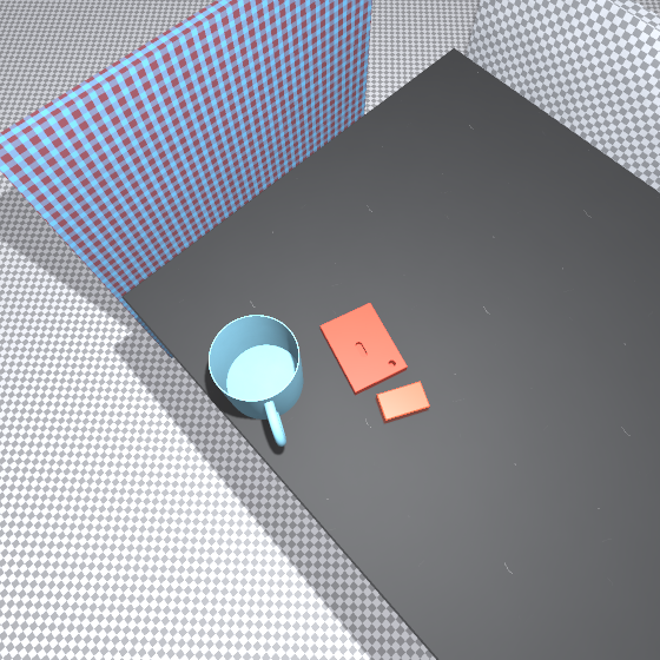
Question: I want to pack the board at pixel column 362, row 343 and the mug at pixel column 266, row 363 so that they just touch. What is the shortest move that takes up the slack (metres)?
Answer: 0.04 meters

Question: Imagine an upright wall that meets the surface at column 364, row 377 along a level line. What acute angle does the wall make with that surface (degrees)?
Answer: 90°

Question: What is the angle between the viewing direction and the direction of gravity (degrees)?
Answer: 22°

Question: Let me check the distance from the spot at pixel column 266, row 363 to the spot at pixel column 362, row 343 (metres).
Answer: 0.11 meters

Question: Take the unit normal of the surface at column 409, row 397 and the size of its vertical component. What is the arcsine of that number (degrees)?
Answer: 90°

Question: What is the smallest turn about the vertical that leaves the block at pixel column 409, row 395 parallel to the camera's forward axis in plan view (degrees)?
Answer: 74°

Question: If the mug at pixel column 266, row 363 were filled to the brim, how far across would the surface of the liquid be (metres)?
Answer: 0.09 meters

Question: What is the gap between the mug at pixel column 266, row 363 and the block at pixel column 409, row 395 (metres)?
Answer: 0.08 meters

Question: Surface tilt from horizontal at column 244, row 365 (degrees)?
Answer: 0°

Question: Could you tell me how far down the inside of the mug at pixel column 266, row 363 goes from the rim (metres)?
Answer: 0.08 meters

